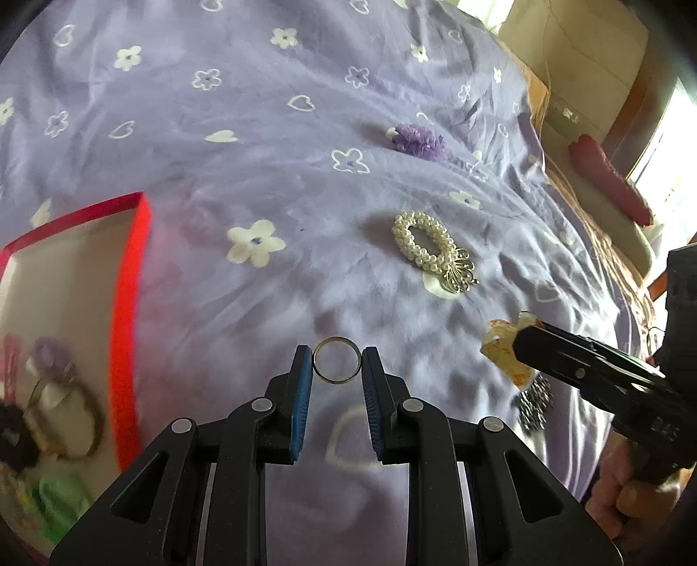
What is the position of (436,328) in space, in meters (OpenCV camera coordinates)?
(0.072, 0.030, 0.183)

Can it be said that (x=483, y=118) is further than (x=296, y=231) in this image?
Yes

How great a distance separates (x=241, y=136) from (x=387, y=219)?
0.180m

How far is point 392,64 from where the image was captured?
0.342 meters

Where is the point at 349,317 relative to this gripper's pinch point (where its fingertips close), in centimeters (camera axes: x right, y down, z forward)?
(0.9, -1.5, 4.2)

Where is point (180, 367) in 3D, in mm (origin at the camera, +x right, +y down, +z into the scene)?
(-89, 46, 131)

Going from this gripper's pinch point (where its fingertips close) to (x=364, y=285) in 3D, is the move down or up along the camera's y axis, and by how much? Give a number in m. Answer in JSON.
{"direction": "up", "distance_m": 0.036}

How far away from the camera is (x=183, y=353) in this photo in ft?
0.447

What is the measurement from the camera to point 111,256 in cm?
15.4

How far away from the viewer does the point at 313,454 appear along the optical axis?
121mm

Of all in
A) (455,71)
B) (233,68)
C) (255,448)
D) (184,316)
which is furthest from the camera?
(455,71)

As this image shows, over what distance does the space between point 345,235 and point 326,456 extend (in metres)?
0.156

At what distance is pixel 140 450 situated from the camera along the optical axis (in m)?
0.094

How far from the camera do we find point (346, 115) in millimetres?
326

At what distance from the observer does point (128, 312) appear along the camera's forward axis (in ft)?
0.414

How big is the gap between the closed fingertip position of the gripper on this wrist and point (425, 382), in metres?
0.068

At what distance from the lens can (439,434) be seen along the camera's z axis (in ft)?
0.211

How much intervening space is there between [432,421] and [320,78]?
46.5cm

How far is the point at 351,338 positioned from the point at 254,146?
212 mm

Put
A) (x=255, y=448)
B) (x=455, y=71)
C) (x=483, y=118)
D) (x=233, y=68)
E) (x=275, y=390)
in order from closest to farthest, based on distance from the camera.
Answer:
(x=255, y=448)
(x=275, y=390)
(x=233, y=68)
(x=455, y=71)
(x=483, y=118)

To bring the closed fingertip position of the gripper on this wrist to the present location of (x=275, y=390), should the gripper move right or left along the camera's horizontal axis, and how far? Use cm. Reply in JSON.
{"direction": "left", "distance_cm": 2.2}

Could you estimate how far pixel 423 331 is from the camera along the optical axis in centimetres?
18.0

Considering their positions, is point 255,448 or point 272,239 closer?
point 255,448

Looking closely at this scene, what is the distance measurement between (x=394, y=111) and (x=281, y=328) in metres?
0.413

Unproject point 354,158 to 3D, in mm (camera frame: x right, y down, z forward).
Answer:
(20, -138, 266)

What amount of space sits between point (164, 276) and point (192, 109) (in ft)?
0.804

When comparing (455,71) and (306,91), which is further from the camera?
(455,71)
